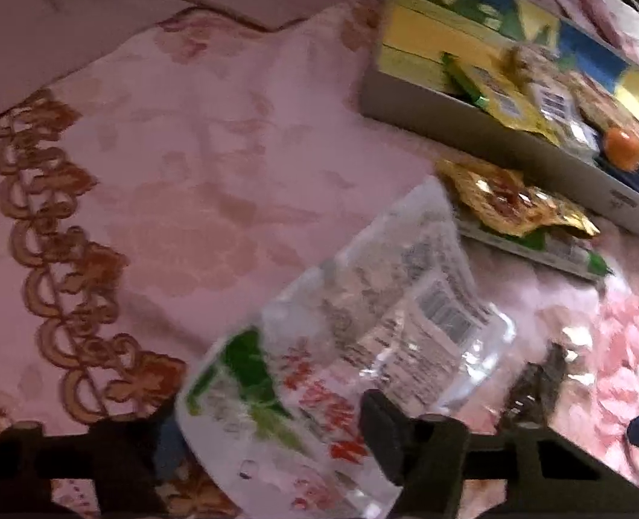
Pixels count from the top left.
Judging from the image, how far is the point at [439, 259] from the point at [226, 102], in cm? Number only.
14.0
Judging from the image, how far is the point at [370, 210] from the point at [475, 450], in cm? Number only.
15.6
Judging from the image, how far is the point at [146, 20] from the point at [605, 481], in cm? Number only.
32.8
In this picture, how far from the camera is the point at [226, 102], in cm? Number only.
23.3
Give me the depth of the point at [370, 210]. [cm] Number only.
22.6
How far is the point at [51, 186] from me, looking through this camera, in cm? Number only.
18.0
